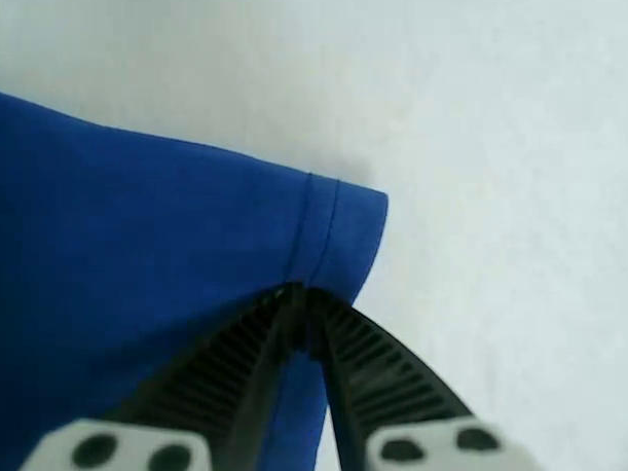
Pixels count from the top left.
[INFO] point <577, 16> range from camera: 0.119 m
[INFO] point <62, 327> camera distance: 0.127 m
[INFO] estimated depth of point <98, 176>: 0.120 m
